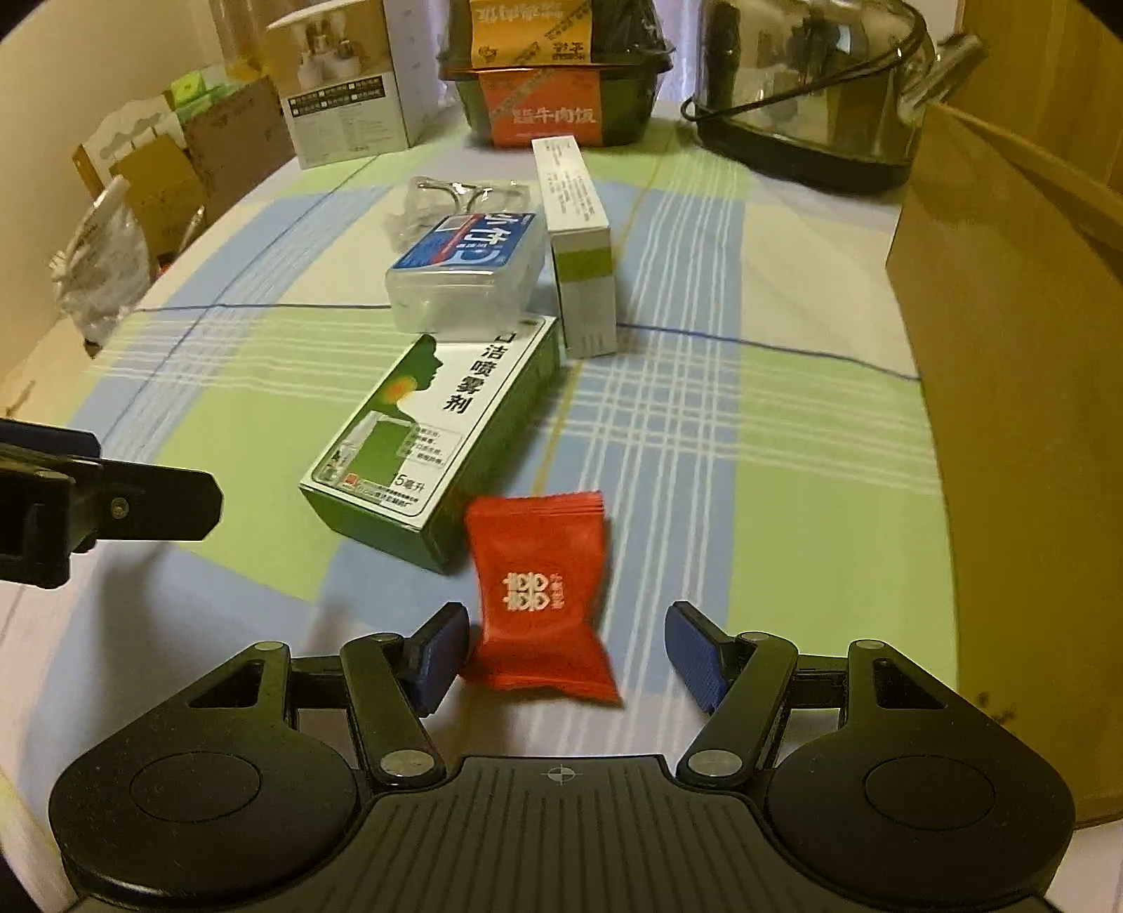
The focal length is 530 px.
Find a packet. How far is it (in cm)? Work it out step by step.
Location: (535, 550)
Opposite edges: (533, 498), (541, 685)
Size in pixels = sqrt((541 - 533)**2 + (685 - 498)**2) = 187 px
Physical size ~ 5.8 cm
Distance = focal length * physical size / size in pixels = 530 * 5.8 / 187 = 16.4 cm
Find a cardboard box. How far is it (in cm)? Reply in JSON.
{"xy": [575, 213], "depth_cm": 19.4}
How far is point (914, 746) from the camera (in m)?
0.052
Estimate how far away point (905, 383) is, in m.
0.224
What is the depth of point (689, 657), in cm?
11.4
